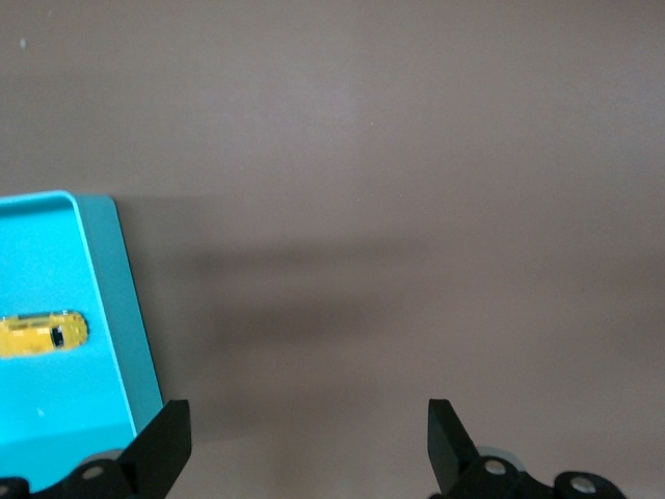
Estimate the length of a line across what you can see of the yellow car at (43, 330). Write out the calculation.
True size ≈ 4.7 cm
Edge pixels: (42, 315), (45, 353)
Size in pixels = √((45 − 42)² + (353 − 315)²) = 38 px
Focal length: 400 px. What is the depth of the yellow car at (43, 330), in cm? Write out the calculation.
Distance from the camera = focal length × true size ÷ size in pixels = 400 × 4.7 ÷ 38 = 49.5 cm
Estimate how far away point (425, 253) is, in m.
0.524
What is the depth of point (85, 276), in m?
0.490
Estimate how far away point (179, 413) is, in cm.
14.0
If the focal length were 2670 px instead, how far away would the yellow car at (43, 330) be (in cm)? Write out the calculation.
Distance from the camera = focal length × true size ÷ size in pixels = 2670 × 4.7 ÷ 38 = 330.2 cm
